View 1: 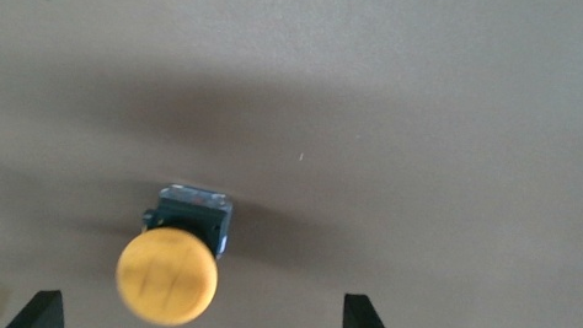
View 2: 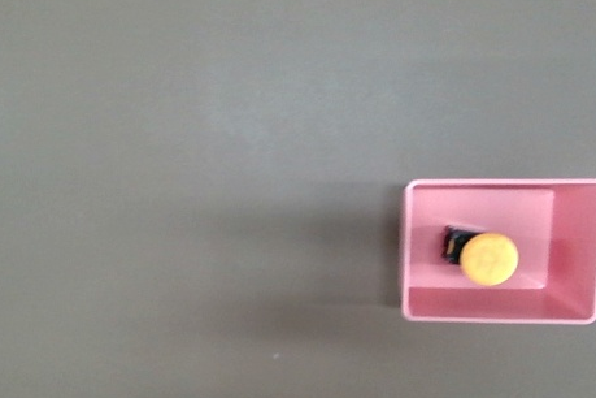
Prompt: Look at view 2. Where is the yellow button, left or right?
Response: Right.

